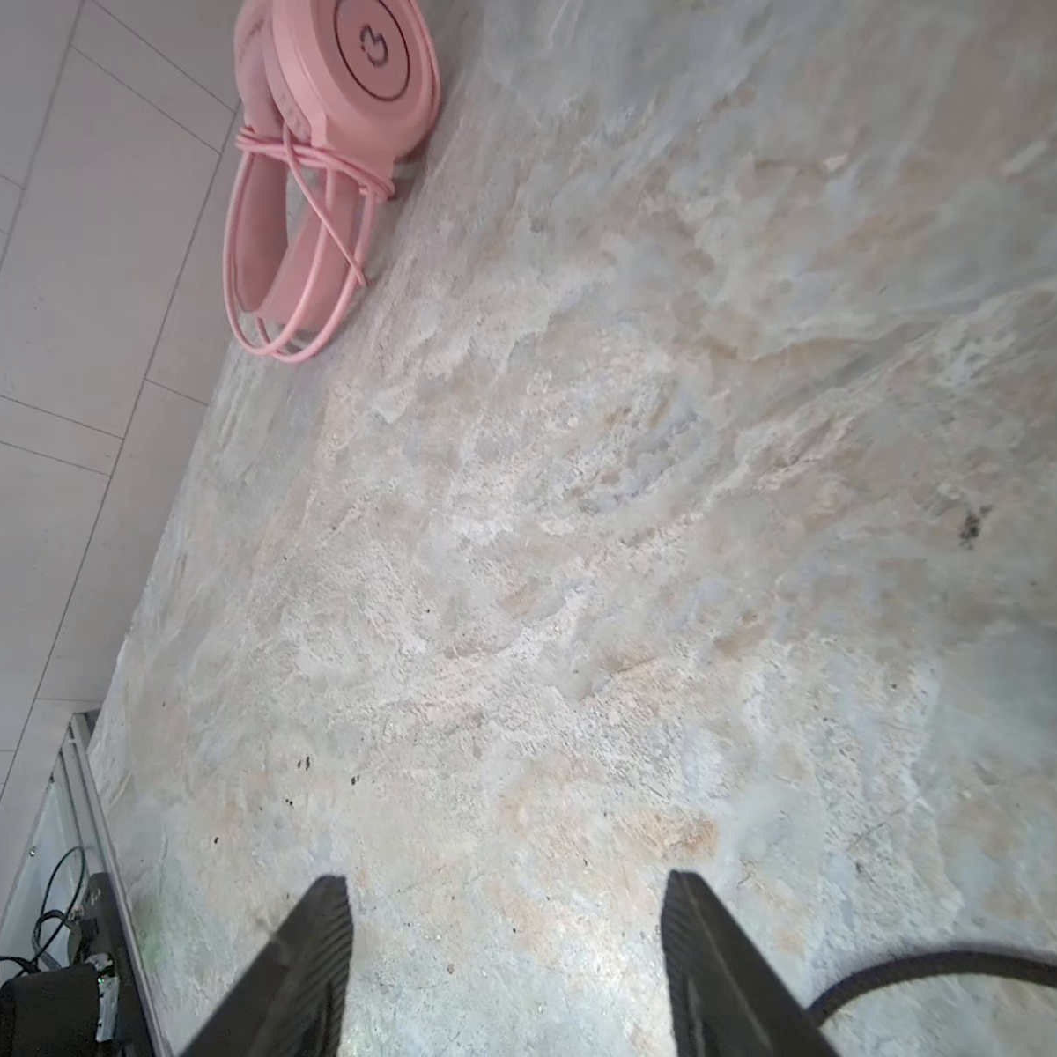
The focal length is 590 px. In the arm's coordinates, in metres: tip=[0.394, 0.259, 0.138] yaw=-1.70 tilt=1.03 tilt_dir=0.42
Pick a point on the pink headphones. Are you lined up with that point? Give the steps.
Pink headphones: at (336, 75)
Going straight down, the gripper lands at: (753, 859)
Gap right in the picture ≈ -0.143 m
Gap up in the picture ≈ 0.374 m
Picture right, in the arm's axes = (cos(yaw), sin(yaw)) = (cos(-1.70), sin(-1.70)) = (-0.129, -0.992)
Picture up, in the arm's axes = (-sin(yaw), cos(yaw)) = (0.992, -0.129)
Move = gap right × picture right + gap up × picture up = -0.143 × (-0.129, -0.992) + 0.374 × (0.992, -0.129) = (0.389, 0.094) m
New position = tip + move = (0.394, 0.259) + (0.389, 0.094) = (0.783, 0.353) m
Distance to move = √(0.389² + 0.094²) = 0.400 m
Lined up (within 0.02 m)? 0.400 ≥ 0.02, so no
